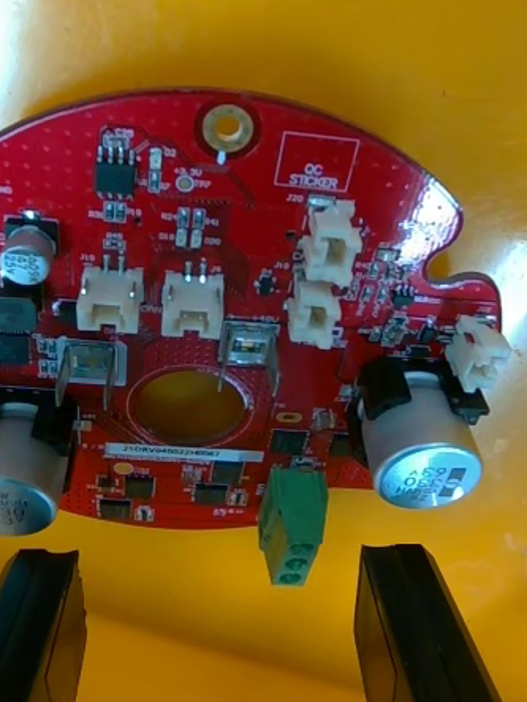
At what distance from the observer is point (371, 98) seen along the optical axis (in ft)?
0.281

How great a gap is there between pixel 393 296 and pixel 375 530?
0.225 ft

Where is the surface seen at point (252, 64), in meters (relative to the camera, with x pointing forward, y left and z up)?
(0.082, 0.001, 0.039)

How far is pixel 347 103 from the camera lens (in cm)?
8.6

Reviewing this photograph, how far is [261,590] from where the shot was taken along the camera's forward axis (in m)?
0.150

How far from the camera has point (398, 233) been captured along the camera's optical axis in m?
0.083

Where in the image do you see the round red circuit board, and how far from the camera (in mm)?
(197,323), 84 mm

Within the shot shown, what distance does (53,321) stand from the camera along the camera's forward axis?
0.295 ft

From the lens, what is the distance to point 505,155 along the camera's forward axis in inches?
3.65

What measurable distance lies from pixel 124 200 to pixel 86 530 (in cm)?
8.3

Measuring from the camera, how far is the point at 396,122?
88 millimetres

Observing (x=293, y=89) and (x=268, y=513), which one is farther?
(x=268, y=513)

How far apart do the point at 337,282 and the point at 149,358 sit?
34 millimetres

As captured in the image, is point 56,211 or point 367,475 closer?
point 56,211

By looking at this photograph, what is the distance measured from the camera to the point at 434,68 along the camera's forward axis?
84 millimetres

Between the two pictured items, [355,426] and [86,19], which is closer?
[86,19]

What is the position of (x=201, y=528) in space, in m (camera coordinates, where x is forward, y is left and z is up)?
(0.130, 0.013, -0.036)
